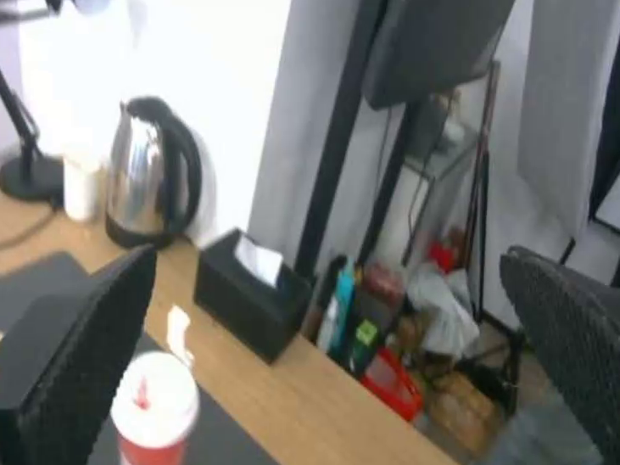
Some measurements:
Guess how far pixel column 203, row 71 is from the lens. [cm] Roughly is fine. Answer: 85
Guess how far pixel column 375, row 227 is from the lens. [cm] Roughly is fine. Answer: 143
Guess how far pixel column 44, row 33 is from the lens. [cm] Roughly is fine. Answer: 109
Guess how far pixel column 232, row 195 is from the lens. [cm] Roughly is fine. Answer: 88
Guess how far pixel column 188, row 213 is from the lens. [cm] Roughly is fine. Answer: 86
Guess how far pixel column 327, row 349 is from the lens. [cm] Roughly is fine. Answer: 113
